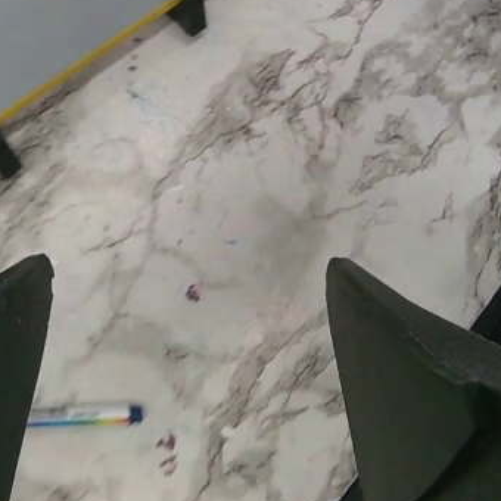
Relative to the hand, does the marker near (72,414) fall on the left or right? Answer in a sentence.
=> In this image, the marker near (72,414) sits on the gripper's left.
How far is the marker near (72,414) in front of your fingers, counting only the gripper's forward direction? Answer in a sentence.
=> Looking down the gripper's axis, the fingertips are behind the marker near (72,414) by 2.2cm.
